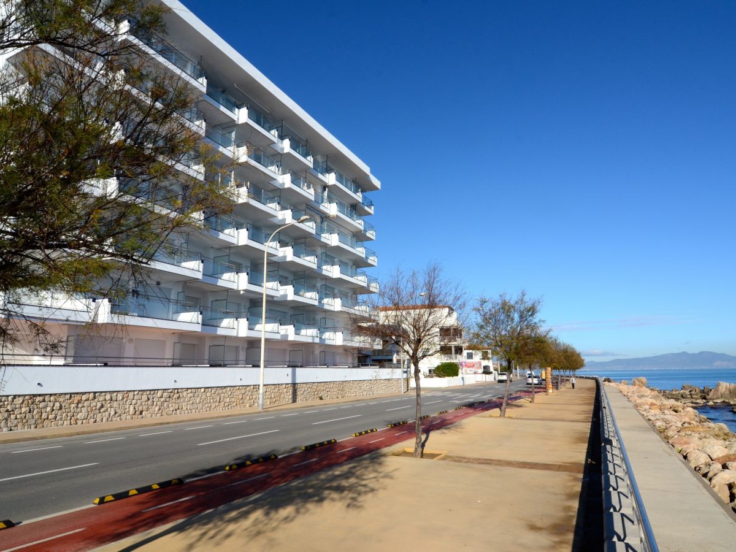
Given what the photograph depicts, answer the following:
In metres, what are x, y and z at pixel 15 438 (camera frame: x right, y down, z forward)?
(-11.16, 5.13, 16.25)

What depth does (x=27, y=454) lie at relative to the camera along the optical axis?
1359 cm

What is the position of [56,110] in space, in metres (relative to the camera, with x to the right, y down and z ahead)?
(-2.48, -1.32, 4.10)

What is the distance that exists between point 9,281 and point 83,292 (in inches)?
23.5

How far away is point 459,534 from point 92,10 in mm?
6826

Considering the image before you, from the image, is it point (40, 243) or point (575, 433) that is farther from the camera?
point (575, 433)

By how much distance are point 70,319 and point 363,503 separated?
59.0ft

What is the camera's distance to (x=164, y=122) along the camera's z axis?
15.6 feet

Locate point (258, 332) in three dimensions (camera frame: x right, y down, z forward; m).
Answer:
(-7.20, 3.73, 33.71)

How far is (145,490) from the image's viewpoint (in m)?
9.18

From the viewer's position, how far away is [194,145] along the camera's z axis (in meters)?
5.13

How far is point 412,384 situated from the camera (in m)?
59.0

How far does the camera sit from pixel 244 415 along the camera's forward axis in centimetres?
2526

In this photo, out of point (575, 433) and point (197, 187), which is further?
point (575, 433)

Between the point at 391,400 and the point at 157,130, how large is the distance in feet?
108

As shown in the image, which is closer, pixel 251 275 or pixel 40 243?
pixel 40 243

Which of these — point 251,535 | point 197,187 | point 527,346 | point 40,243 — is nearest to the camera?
point 40,243

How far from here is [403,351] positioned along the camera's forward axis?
44.6ft

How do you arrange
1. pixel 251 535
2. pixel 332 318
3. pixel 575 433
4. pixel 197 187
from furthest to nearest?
pixel 332 318, pixel 575 433, pixel 251 535, pixel 197 187

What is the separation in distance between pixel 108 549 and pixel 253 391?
24863 millimetres

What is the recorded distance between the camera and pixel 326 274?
43.7 meters

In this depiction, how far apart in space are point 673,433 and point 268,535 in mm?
18945

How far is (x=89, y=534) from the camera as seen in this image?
6.80m
